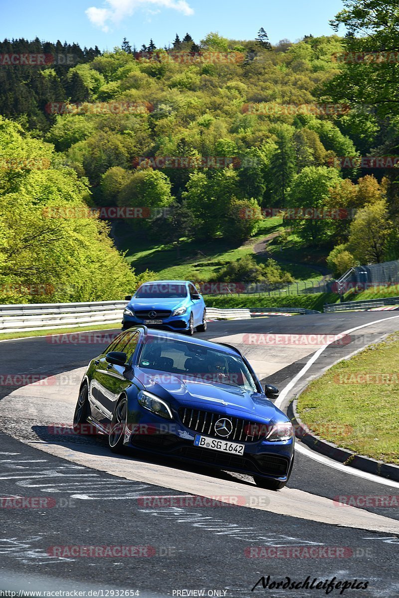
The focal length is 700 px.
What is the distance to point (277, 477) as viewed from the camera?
26.3 feet

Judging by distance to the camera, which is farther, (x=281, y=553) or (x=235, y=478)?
(x=235, y=478)

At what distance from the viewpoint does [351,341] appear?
2356 cm

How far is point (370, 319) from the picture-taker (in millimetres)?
30203

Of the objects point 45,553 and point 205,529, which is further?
point 205,529

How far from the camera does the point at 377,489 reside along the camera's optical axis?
859cm

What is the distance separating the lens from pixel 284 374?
18.6 m

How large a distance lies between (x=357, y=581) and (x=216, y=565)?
0.89m

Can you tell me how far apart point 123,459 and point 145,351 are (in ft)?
5.52

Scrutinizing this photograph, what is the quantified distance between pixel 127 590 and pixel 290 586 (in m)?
1.03

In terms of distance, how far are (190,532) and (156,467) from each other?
7.73 feet

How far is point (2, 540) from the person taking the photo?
15.0 feet

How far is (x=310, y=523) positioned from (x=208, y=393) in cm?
233

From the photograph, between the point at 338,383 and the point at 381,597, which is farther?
the point at 338,383

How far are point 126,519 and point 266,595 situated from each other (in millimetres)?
1707

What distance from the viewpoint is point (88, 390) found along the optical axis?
9625 millimetres

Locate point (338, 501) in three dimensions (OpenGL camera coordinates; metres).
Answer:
(1.55, -2.25, -7.79)

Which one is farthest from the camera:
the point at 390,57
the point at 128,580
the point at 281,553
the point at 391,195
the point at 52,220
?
the point at 391,195

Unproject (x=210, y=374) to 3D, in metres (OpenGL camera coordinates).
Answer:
(0.14, -0.96, -8.93)

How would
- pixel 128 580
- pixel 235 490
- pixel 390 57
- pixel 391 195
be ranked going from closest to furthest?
pixel 128 580
pixel 235 490
pixel 390 57
pixel 391 195

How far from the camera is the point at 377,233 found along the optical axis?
79688mm

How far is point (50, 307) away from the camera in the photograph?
95.0 feet

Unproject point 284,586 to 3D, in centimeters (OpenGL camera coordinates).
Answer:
(51, -173, -422)
